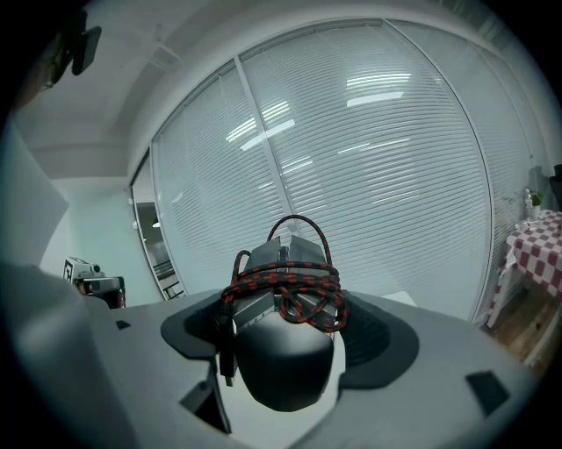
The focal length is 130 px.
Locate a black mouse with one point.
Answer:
[286, 372]

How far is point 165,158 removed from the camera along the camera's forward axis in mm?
900

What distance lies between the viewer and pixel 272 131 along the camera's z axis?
61.1cm

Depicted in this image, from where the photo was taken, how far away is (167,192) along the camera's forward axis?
0.928 metres

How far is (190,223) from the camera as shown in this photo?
872mm

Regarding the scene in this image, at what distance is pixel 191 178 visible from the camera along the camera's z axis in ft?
2.672

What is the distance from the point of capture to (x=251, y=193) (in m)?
0.698

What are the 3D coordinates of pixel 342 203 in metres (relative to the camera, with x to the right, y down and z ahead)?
(0.280, -0.091, 0.584)

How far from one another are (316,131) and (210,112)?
76.8 centimetres

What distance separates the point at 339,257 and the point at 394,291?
406 mm

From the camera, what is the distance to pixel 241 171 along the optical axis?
0.697 meters

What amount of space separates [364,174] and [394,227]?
0.296 metres

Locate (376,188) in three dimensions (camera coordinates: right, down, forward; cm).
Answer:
(43.8, -16.4, 52.9)

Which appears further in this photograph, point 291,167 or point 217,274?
point 217,274

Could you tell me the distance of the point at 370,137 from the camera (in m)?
0.499

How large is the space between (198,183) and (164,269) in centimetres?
462.7

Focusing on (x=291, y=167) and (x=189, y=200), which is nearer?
(x=291, y=167)

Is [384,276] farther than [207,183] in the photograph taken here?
No
